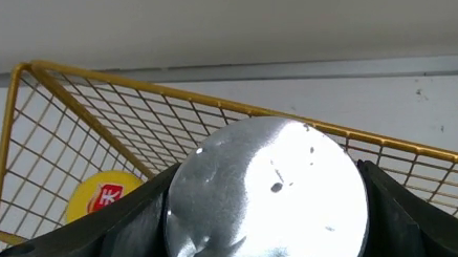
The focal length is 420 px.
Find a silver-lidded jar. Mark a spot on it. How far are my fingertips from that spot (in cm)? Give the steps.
Where the fingertips would meet: pixel (274, 171), depth ≈ 14.9 cm
Silver-lidded jar: pixel (267, 206), depth ≈ 10.7 cm
Ahead = object depth - fingertip depth = 10.7 - 14.9 = -4.2 cm
Right of the fingertips ≈ 0.0 cm
Down from the fingertips ≈ 0.4 cm
Total distance = √(ahead² + right² + down²) = √((-4.2)² + 0.0² + 0.4²) = 4.2 cm
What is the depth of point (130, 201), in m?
0.11
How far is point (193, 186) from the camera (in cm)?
11.2
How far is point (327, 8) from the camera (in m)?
0.41
